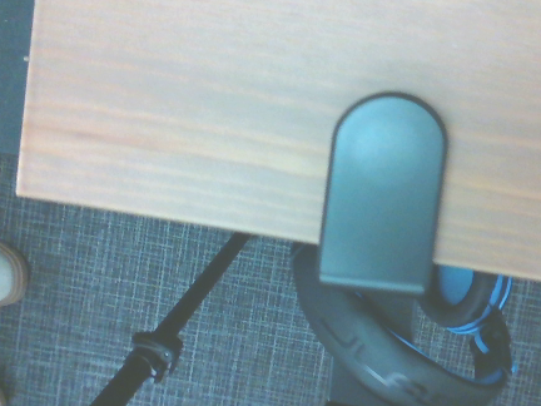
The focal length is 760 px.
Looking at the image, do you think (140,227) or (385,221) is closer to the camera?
(385,221)

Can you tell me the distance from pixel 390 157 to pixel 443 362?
82.0 centimetres

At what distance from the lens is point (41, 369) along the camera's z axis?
3.687ft

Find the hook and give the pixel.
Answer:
[380,192]

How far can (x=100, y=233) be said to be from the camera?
108.1 centimetres

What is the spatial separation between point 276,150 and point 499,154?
0.075 m

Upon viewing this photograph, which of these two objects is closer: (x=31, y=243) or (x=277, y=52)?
(x=277, y=52)

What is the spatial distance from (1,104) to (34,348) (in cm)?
61.4

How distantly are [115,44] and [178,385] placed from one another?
869mm

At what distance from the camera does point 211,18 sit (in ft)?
0.846

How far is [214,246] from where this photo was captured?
105.7 centimetres

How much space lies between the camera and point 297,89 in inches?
10.08

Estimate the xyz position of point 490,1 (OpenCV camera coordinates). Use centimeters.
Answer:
(7.1, -6.5, 24.1)

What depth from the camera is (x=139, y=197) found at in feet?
0.894

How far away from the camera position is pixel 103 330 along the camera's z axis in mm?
1100

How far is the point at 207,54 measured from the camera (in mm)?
260

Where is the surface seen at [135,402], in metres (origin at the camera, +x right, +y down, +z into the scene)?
(-0.188, 0.280, 1.089)

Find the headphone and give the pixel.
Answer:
(415, 356)
